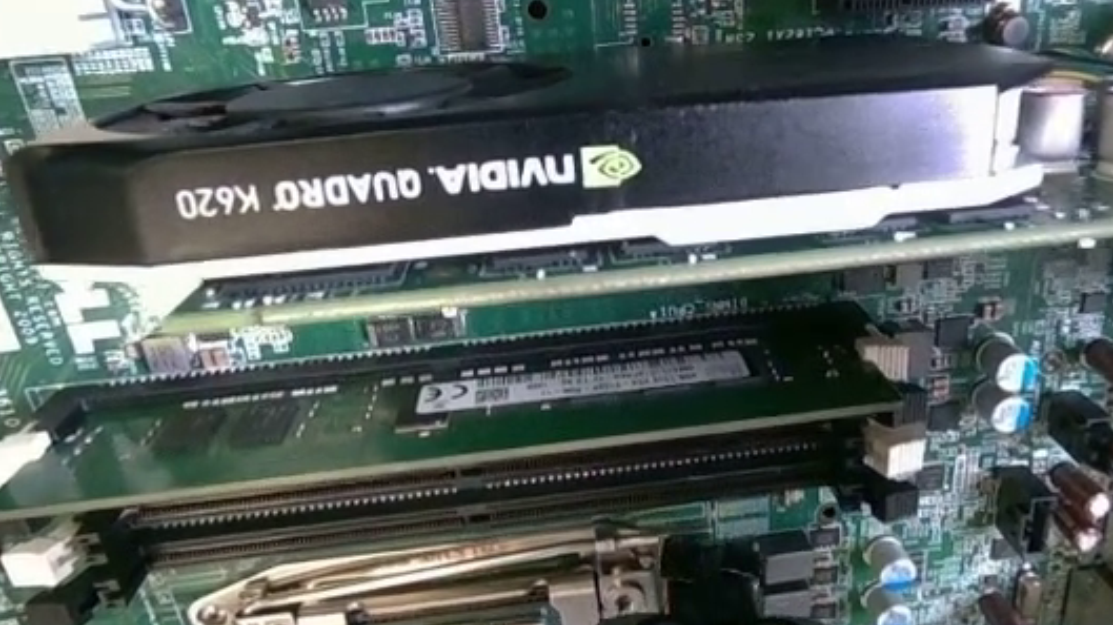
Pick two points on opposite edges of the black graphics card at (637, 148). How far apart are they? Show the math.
Actual size ≈ 8.4 cm
Endpoints: (14, 192), (1013, 122)
Size in pixels = sqrt((1013 - 14)^2 + (192 - 122)^2) = 1001 px
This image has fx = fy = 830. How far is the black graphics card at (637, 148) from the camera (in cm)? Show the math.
Depth = focal length * actual size / size in pixels = 830 * 8.4 / 1001 = 7.0 cm
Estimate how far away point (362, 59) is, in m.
0.127
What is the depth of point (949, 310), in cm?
15.8
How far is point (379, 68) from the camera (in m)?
0.116
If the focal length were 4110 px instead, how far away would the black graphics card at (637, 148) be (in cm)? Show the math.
Depth = focal length * actual size / size in pixels = 4110 * 8.4 / 1001 = 34.5 cm
